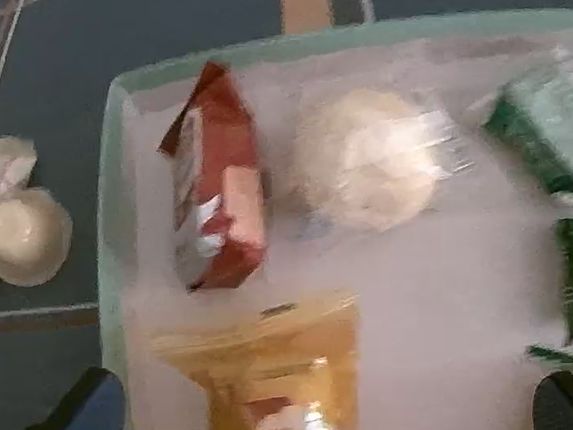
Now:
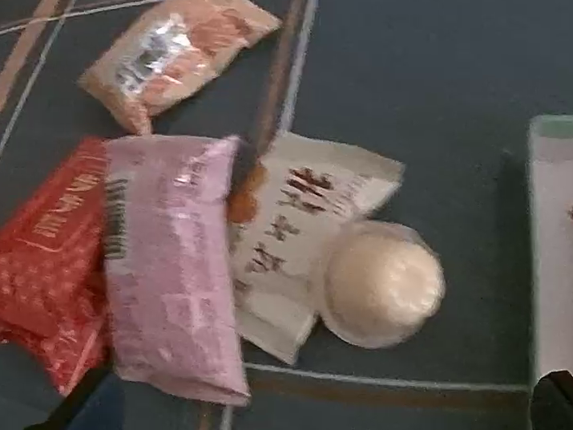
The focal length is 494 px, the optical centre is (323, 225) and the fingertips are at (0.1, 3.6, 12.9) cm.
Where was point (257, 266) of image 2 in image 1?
out of view
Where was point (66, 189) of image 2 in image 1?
out of view
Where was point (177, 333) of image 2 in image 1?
out of view
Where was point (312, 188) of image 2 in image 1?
out of view
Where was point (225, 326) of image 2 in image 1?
out of view
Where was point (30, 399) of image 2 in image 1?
out of view
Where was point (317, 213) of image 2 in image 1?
out of view
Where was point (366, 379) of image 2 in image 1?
[30, 311]
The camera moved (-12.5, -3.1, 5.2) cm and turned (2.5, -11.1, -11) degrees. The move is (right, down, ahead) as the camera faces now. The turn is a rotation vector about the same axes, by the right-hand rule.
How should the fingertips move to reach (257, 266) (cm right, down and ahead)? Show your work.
Same point in image 1: out of view, so can't triangulate
Depth ~ 19.3 cm
Right of the camera = (x - centre x) * depth / focal length = (257 - 323) * 19.3 / 494 = -2.6 cm
Down from the camera = (y - centre y) * depth / focal length = (266 - 225) * 19.3 / 494 = 1.6 cm
Offset = (right, down, depth) - fingertips = (-2.6, 1.6, 19.3) - (0.1, 3.6, 12.9) = (-2.7, -2.0, 6.4) cm
Between the fingers? no
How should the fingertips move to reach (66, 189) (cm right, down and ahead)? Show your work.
Same point in image 1: out of view, so can't triangulate
Depth ~ 20.5 cm
Right of the camera ~ -11.8 cm
Down from the camera ~ -1.6 cm
Offset = (right, down, depth) - fingertips = (-11.8, -1.6, 20.5) - (0.1, 3.6, 12.9) = (-11.9, -5.2, 7.6) cm
Between the fingers? no
